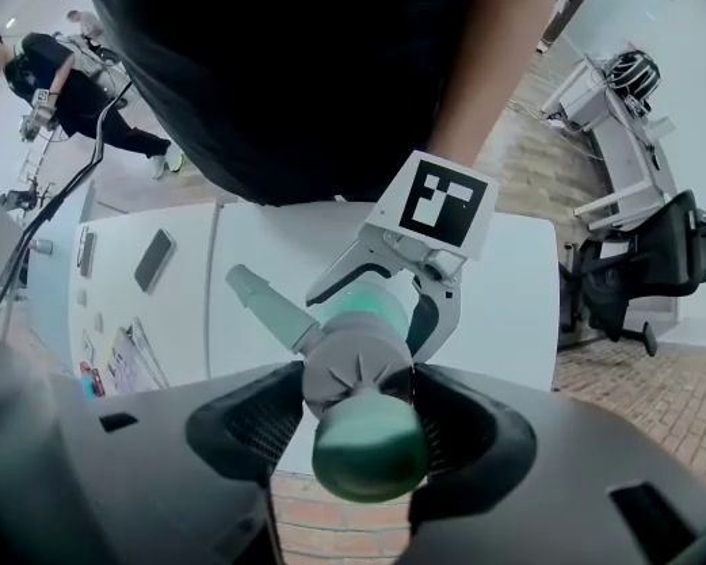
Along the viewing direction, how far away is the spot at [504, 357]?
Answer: About 14 inches
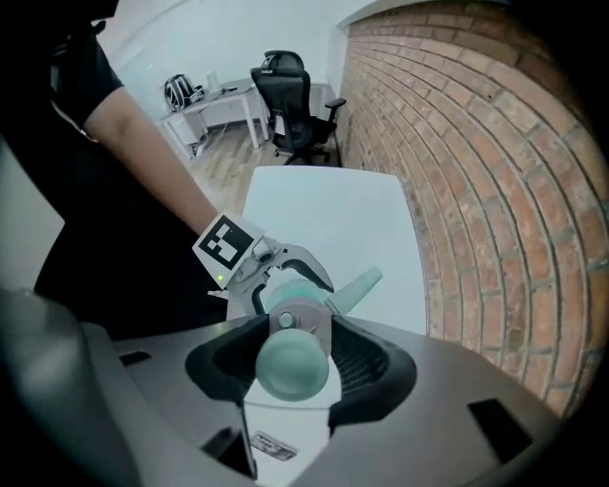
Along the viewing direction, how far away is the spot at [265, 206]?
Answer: About 18 inches
